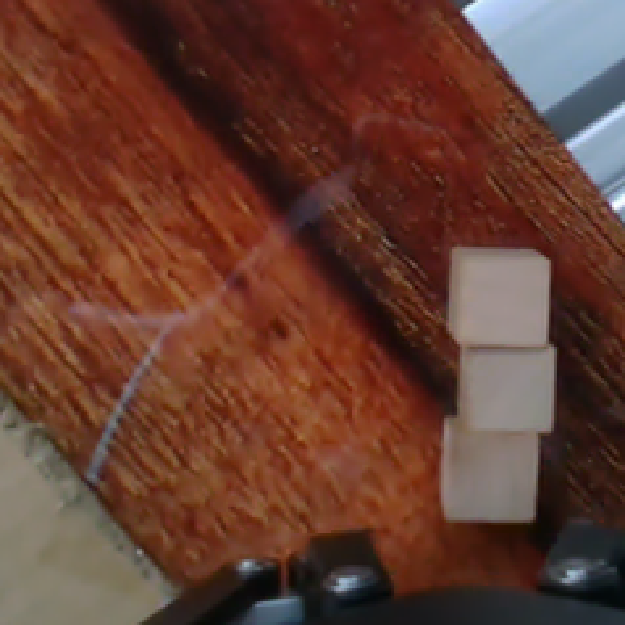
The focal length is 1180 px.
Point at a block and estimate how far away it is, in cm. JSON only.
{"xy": [497, 277], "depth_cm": 25.8}
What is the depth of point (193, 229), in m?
0.269
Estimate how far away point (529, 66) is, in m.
0.277
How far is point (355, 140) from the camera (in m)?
0.272
